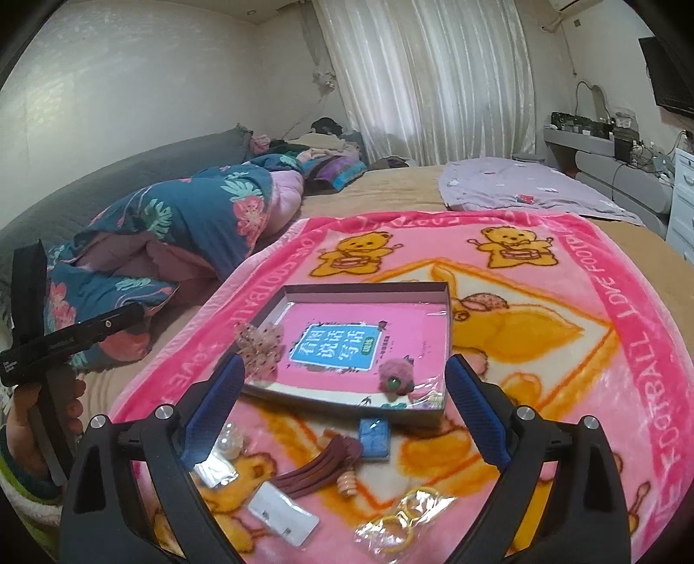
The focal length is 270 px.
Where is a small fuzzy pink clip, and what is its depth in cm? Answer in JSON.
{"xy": [397, 375], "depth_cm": 27.5}
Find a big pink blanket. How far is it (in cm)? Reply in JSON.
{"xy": [564, 347], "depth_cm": 26.0}
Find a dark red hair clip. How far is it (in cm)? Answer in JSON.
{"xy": [317, 471], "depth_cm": 20.8}
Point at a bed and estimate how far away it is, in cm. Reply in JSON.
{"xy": [391, 191], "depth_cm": 111.2}
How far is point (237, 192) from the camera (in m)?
0.654
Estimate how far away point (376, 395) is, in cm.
29.2
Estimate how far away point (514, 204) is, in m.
0.675
